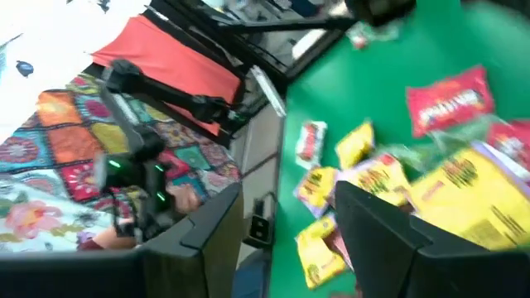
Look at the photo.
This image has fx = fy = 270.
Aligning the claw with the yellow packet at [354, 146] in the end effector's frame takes 11.2 centimetres to the right and 7.0 centimetres down.
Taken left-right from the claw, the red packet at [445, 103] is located 19.7 centimetres to the right.
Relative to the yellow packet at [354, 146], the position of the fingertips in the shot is lower.
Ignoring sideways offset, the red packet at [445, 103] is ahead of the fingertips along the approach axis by 21.3 centimetres.
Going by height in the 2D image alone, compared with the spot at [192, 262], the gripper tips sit higher.
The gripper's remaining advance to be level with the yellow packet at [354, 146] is 26.0 centimetres.
